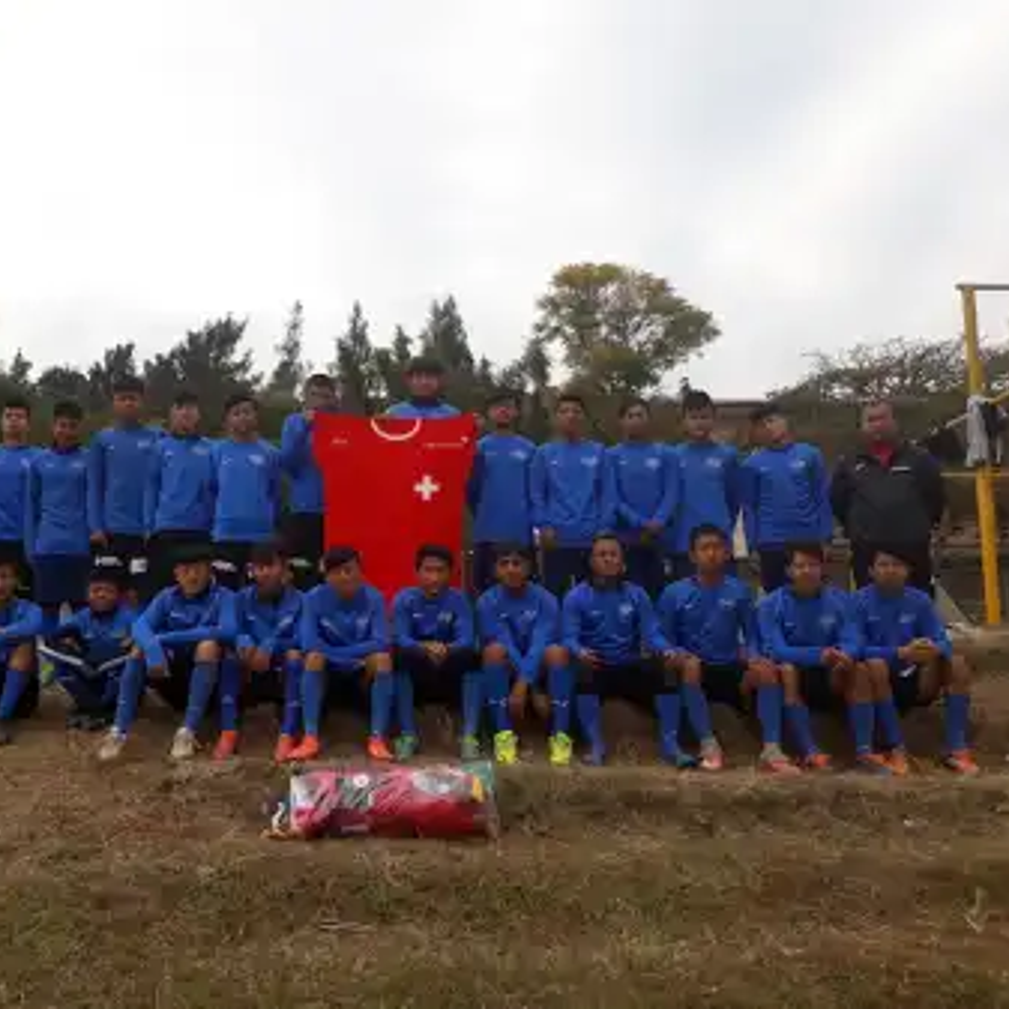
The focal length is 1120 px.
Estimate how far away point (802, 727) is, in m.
6.66
